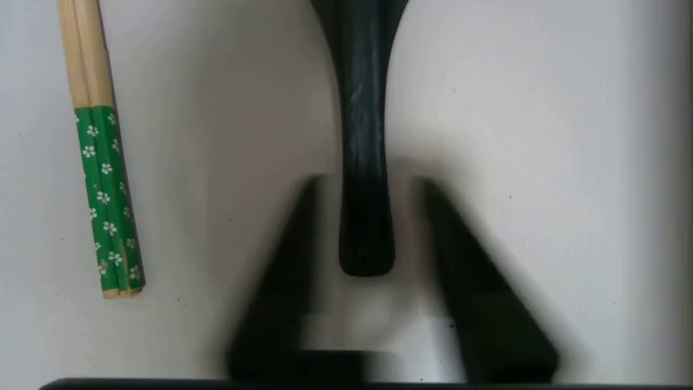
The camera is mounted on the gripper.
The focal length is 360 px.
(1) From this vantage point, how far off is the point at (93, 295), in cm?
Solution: 15.4 cm.
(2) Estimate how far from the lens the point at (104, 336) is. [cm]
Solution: 15.4 cm.
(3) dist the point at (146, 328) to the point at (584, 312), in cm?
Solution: 19.0 cm.
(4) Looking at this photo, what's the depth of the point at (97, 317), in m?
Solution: 0.153 m.
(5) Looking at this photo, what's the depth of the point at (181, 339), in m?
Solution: 0.153 m.
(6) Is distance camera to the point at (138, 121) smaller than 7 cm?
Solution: No.
